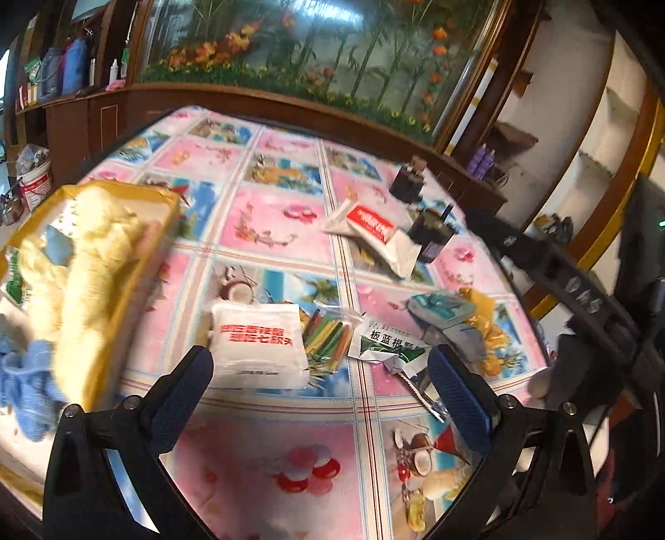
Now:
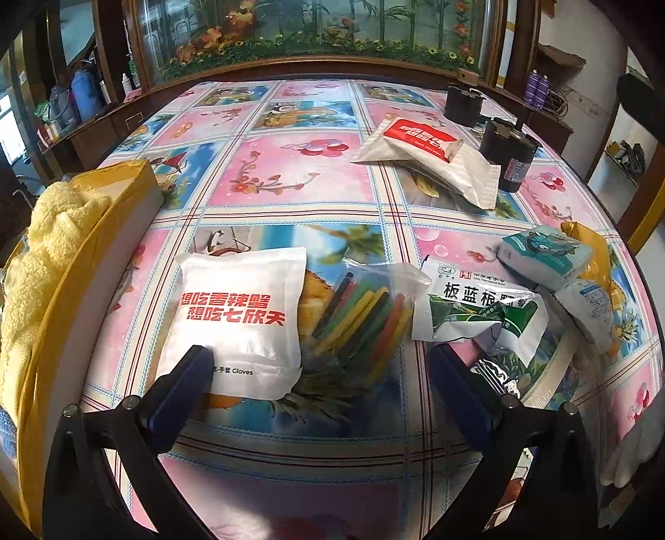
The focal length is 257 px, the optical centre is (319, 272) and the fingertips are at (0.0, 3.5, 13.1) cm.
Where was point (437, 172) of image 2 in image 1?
[376, 249]
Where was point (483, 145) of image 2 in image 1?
[412, 229]
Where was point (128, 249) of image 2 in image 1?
[158, 264]
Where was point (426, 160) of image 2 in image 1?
[370, 240]
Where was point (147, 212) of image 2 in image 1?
[170, 236]
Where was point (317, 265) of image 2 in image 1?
[299, 301]
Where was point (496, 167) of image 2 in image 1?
[417, 248]
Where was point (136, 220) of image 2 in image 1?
[165, 243]
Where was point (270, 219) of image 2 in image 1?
[267, 265]
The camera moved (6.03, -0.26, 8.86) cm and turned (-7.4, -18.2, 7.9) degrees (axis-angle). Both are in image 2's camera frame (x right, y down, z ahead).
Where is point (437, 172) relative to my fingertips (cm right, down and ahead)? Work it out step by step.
In image 1: (376, 249)
Lens distortion: too large to triangulate
Depth: about 16.9 cm
Right of the camera: about 8.9 cm
Down from the camera: about -7.6 cm
Offset = (right, down, depth) - fingertips = (8.9, -7.6, 16.9) - (0.0, 3.5, 13.1) = (8.9, -11.1, 3.8) cm
Between the fingers? no
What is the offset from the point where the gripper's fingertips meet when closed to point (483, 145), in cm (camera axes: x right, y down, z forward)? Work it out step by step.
In image 1: (412, 229)
Lens distortion: too large to triangulate
Depth: about 19.6 cm
Right of the camera: about 16.5 cm
Down from the camera: about -12.8 cm
Offset = (right, down, depth) - fingertips = (16.5, -12.8, 19.6) - (0.0, 3.5, 13.1) = (16.5, -16.3, 6.5) cm
Between the fingers? no
